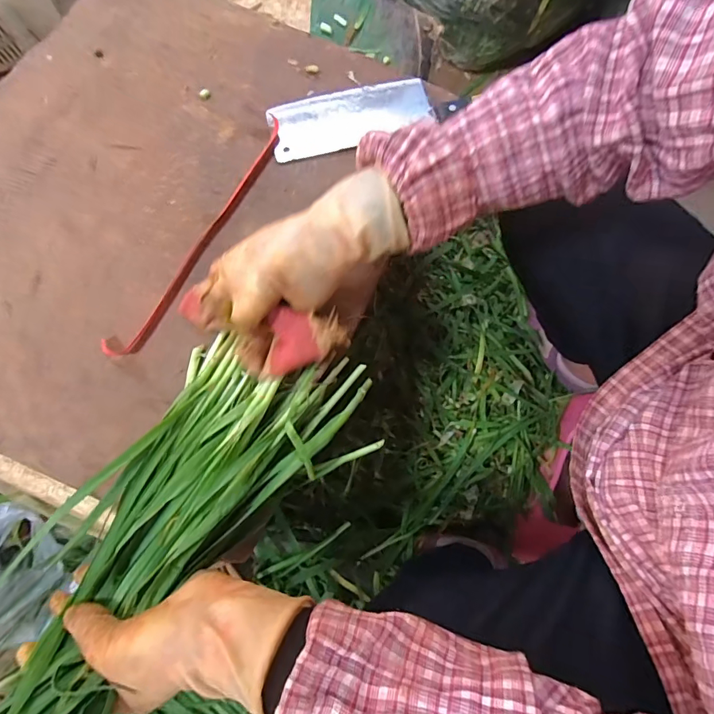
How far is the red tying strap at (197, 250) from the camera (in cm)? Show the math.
Edges: (279, 137), (107, 355)
True span ≈ 27.5 cm
Apparent span = √((279 - 107)² + (355 - 137)²) = 278 px
Focal length ≈ 440 px
Depth = focal length · true span / apparent span = 440 · 27.5 / 278 = 43.5 cm
